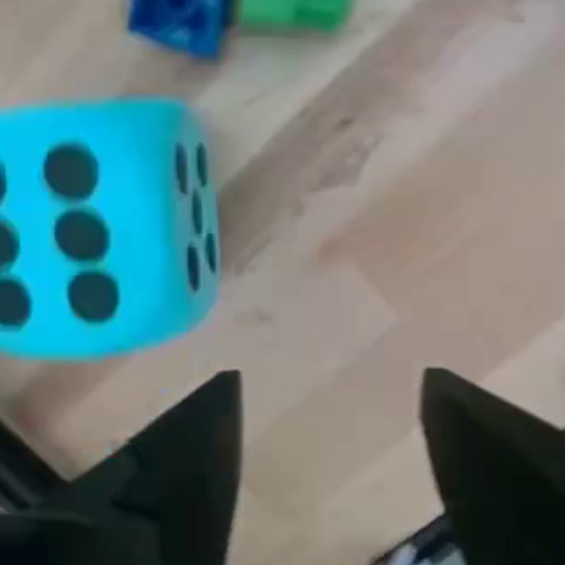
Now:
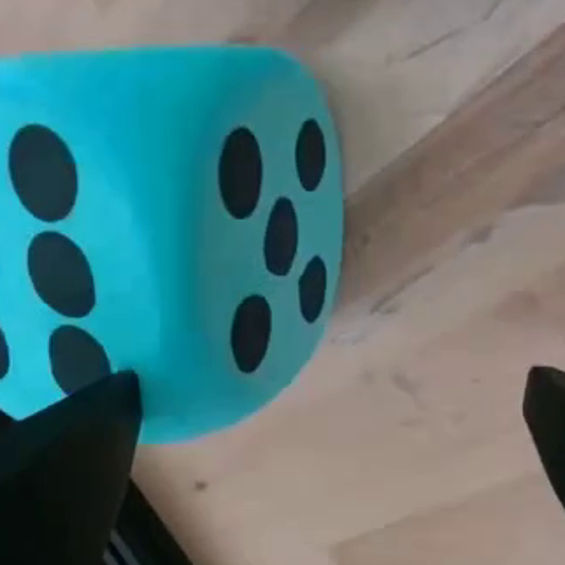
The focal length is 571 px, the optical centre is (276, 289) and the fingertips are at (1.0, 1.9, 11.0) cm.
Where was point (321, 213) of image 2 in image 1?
[208, 201]
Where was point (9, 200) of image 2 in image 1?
[39, 195]
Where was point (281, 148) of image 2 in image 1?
[192, 158]
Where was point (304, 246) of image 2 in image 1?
[204, 220]
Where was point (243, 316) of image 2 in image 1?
[190, 256]
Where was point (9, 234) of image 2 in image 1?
[37, 216]
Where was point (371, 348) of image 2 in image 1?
[239, 298]
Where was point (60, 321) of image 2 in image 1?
[79, 269]
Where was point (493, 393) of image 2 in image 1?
[322, 311]
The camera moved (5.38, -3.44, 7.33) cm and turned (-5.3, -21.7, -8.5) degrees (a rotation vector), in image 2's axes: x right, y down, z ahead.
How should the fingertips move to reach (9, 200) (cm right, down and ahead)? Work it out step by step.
In image 1: (39, 195)
Lens distortion: small
Corrected for the turn = (39, 195) rotated by (5.3, 21.7, 8.5) degrees = (284, 131)
Disparity in x = 284 - 9 = 275 px
Pixels from centre = 284 - 276 = 8 px
Depth = (focal length * move right - pixels from centre * move ahead) / disparity = (571 * 5.38 - 8 * 7.33) / 275 = (3071.98 - 58.64) / 275 = 3013.34 / 275 = 11.0 cm
Right of the camera = (x - centre x) * depth / focal length = (9 - 276) * 11.0 / 571 = -5.1 cm
Down from the camera = (y - centre y) * depth / focal length = (200 - 289) * 11.0 / 571 = -1.7 cm
From the fingertips = (right, down, depth) - fingertips = (-5.1, -1.7, 11.0) - (1.0, 1.9, 11.0) = (-6.1, -3.6, 0.0) cm
Between the fingers? no
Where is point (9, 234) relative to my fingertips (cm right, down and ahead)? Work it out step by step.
In image 1: (37, 216)
Lens distortion: small
Corrected for the turn = (37, 216) rotated by (5.3, 21.7, 8.5) degrees = (279, 151)
Disparity in x = 279 - 9 = 270 px
Pixels from centre = 279 - 276 = 3 px
Depth = (focal length * move right - pixels from centre * move ahead) / disparity = (571 * 5.38 - 3 * 7.33) / 270 = (3071.98 - 21.99) / 270 = 3049.99 / 270 = 11.3 cm
Right of the camera = (x - centre x) * depth / focal length = (9 - 276) * 11.3 / 571 = -5.3 cm
Down from the camera = (y - centre y) * depth / focal length = (234 - 289) * 11.3 / 571 = -1.1 cm
From the fingertips = (right, down, depth) - fingertips = (-5.3, -1.1, 11.3) - (1.0, 1.9, 11.0) = (-6.3, -3.0, 0.3) cm
Between the fingers? no
